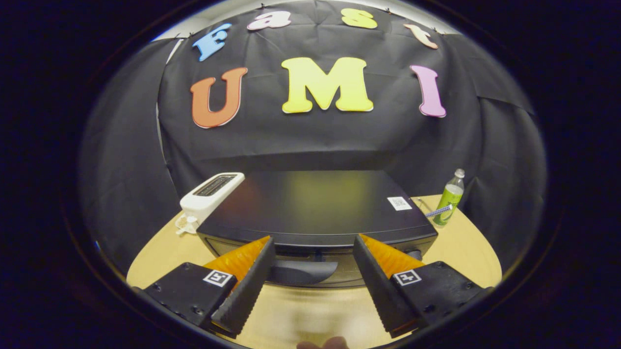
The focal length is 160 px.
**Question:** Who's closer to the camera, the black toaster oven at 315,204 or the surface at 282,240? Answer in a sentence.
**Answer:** Weighing the black toaster oven at 315,204 against the surface at 282,240 for camera distance, the nearer is the surface at 282,240.

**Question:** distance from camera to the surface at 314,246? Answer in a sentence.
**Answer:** The surface at 314,246 appears at a camera distance of 147 millimeters.

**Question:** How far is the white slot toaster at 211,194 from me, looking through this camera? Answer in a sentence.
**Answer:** The camera's distance to the white slot toaster at 211,194 comes out to 319 millimeters.

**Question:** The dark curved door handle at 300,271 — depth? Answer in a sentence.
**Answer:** The photo places the dark curved door handle at 300,271 at a depth of 126 millimeters.

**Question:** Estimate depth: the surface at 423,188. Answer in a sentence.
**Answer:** The surface at 423,188 sits 611 millimeters from the camera.

